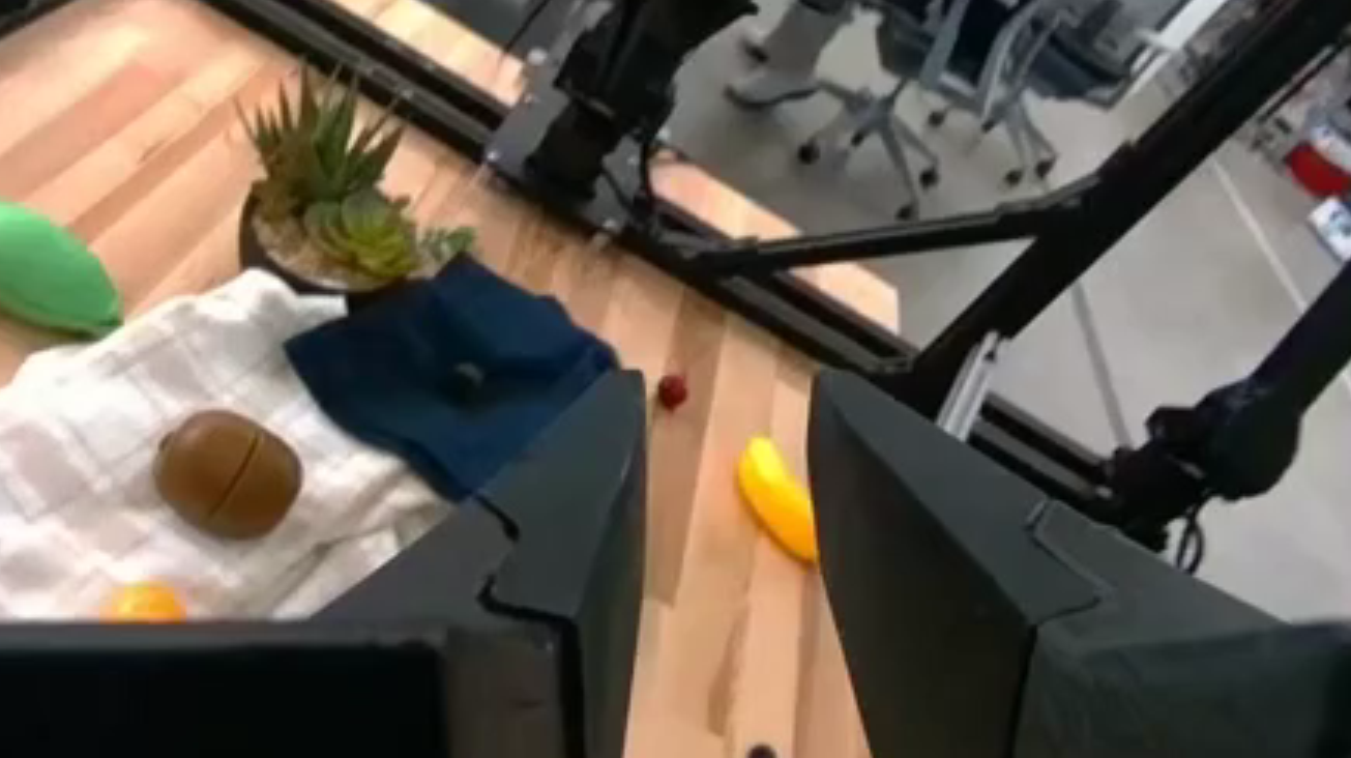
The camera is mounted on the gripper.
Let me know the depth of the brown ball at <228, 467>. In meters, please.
0.463 m
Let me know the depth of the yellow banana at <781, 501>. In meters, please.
0.686 m
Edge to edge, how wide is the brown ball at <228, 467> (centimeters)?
6.5 cm
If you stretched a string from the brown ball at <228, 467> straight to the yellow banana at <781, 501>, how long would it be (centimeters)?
36.8 cm
